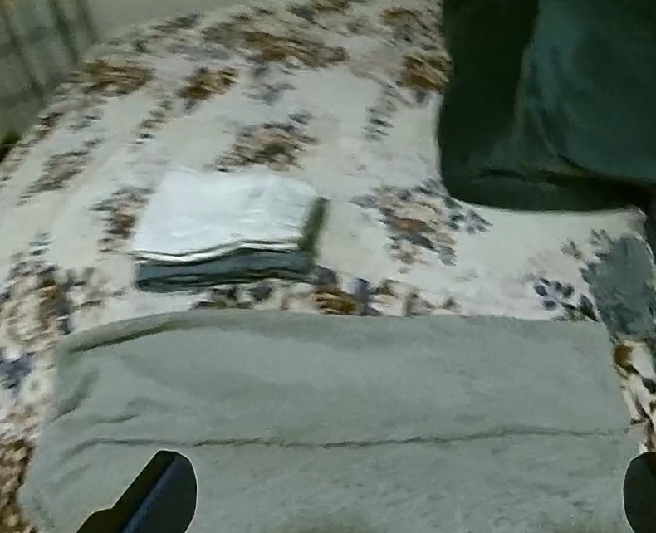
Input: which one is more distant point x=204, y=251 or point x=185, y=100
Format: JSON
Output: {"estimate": "point x=185, y=100"}
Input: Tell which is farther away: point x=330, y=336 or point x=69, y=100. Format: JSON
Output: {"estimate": "point x=69, y=100"}
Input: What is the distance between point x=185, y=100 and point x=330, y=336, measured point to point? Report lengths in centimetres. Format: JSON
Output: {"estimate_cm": 81.6}
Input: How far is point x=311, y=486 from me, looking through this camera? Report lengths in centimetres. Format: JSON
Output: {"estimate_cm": 58.5}
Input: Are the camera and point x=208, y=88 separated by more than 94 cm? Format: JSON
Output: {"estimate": true}
